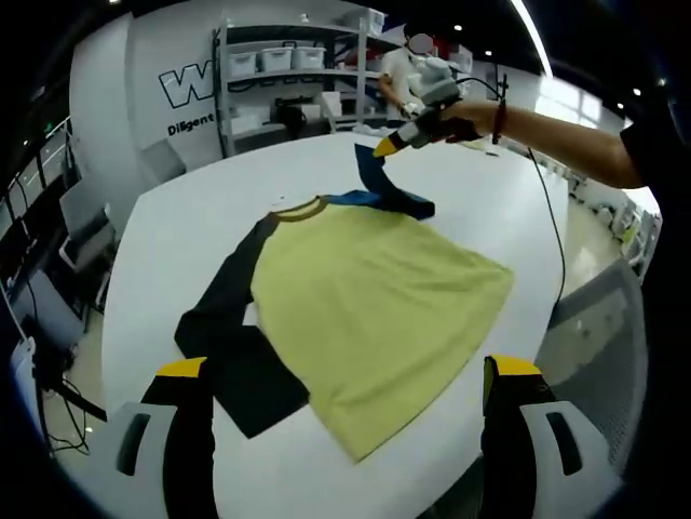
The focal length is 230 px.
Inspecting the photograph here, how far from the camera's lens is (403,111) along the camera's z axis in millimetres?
1327

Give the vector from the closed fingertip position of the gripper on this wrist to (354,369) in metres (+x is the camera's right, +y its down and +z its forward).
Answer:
(0.008, 0.069, 0.104)

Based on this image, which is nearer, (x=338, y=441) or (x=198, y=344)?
(x=338, y=441)

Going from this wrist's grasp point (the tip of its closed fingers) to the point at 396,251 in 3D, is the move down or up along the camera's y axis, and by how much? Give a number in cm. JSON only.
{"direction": "up", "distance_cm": 6.3}

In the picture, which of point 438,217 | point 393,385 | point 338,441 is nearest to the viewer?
point 338,441

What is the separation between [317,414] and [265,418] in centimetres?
5.6

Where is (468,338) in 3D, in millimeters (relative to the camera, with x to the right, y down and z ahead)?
(151, 102, 253)

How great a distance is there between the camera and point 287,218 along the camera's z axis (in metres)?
0.45

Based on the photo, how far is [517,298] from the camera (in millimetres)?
299

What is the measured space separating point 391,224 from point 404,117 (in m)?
1.33

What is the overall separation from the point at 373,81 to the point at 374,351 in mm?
3657

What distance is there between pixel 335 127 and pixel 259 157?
1414mm

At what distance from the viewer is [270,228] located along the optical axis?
0.42 meters

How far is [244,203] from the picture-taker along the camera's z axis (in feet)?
1.68

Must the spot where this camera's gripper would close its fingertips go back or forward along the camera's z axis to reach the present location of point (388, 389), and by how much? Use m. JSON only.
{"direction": "forward", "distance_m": 0.085}

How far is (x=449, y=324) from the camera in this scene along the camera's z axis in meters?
0.27

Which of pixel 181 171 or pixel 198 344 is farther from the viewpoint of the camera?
pixel 181 171

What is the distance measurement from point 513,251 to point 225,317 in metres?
0.53

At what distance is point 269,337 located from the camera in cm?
25.2

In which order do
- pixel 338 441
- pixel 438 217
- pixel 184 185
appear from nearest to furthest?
pixel 338 441, pixel 438 217, pixel 184 185

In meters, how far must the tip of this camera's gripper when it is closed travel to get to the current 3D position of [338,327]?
0.15

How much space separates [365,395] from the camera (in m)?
0.21

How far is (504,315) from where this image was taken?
0.28 m

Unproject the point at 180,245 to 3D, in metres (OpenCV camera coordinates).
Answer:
(-0.358, -0.027, 0.388)

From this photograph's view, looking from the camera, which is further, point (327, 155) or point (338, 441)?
point (327, 155)

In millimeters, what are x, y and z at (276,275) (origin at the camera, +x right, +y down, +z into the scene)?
(-110, 24, 332)

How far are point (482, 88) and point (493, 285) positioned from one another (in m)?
5.14
